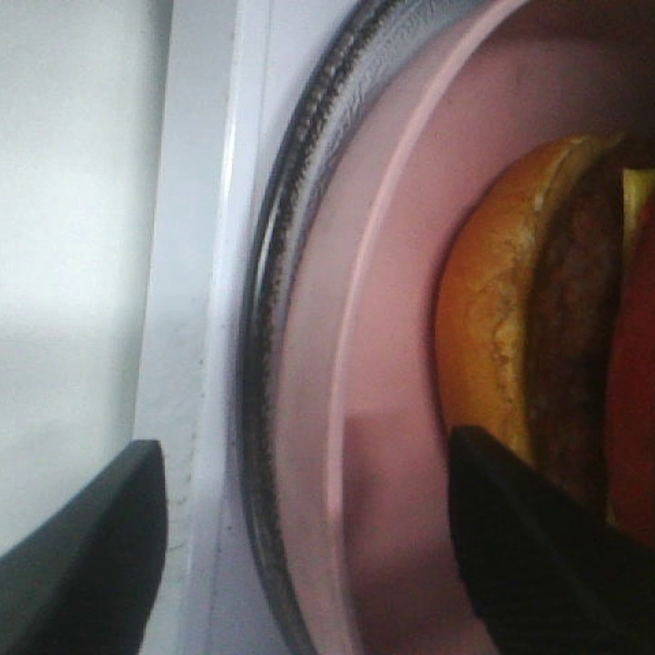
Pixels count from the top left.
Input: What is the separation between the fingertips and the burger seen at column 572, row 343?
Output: 6.3 centimetres.
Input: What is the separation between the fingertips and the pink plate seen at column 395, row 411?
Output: 5.3 centimetres.
